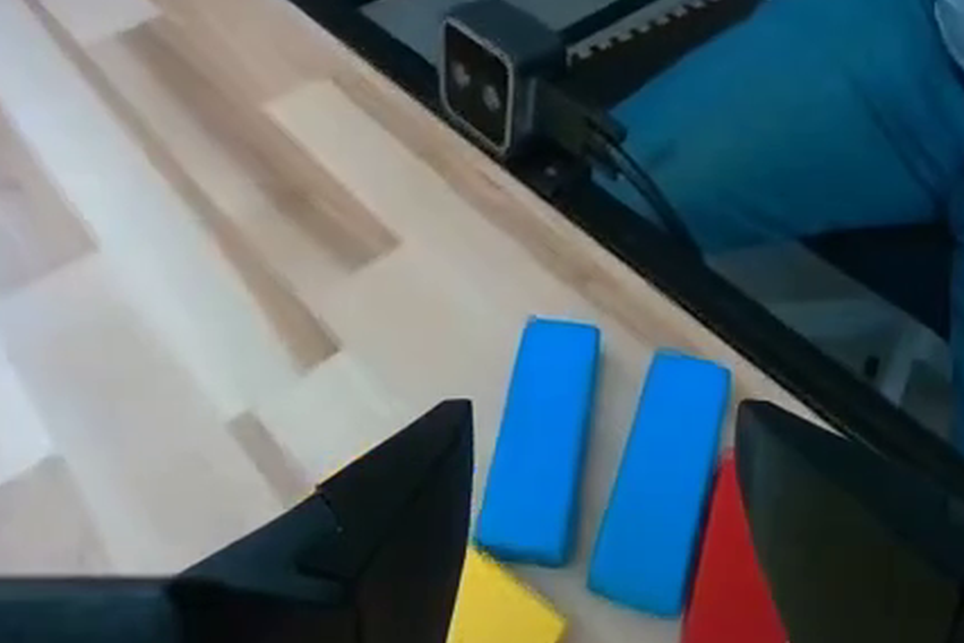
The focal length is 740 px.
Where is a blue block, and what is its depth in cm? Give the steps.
Position in the image: (639, 571)
Edge pixels: (618, 471), (706, 493)
Size in pixels = √((706 − 618)² + (493 − 471)²) = 91 px
Actual size ≈ 2.4 cm
Distance from the camera = focal length × actual size ÷ size in pixels = 740 × 2.4 ÷ 91 = 19.5 cm
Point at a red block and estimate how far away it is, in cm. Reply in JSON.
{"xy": [734, 639], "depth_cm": 17.6}
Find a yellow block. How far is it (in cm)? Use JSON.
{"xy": [508, 628], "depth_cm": 17.8}
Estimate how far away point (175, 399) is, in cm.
23.5
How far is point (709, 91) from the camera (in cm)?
70.5
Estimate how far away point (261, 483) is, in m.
0.217
